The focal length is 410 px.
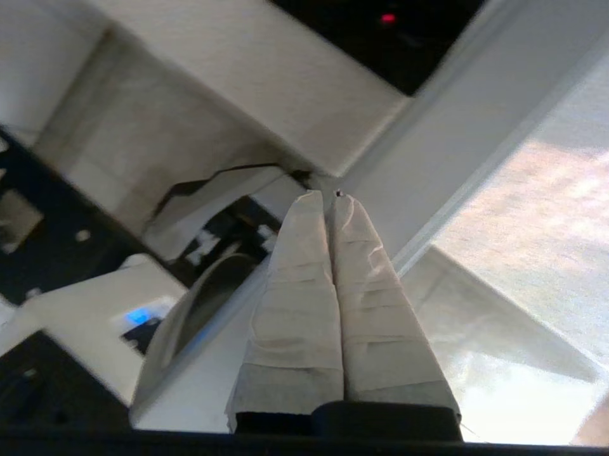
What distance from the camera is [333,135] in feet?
1.301

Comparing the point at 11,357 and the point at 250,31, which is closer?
the point at 11,357

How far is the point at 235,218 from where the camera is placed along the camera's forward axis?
104.4 cm

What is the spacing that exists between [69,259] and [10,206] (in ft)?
0.318

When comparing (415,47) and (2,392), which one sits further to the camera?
(415,47)

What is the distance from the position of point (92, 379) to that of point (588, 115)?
453 mm

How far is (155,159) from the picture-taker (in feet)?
3.955

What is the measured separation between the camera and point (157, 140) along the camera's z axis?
1199 millimetres

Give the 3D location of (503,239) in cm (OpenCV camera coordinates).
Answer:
(18.8, 1.1, 39.8)

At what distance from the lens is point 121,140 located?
1213 mm

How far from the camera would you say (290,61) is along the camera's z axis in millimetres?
392

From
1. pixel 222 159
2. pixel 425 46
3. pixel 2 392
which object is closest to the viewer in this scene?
pixel 2 392

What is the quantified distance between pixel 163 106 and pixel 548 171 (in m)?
1.067

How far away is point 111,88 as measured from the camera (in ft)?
3.936

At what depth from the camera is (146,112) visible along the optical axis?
3.922 ft

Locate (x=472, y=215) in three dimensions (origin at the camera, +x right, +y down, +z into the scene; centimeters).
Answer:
(15.9, -1.2, 39.8)

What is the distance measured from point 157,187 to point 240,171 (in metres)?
0.327

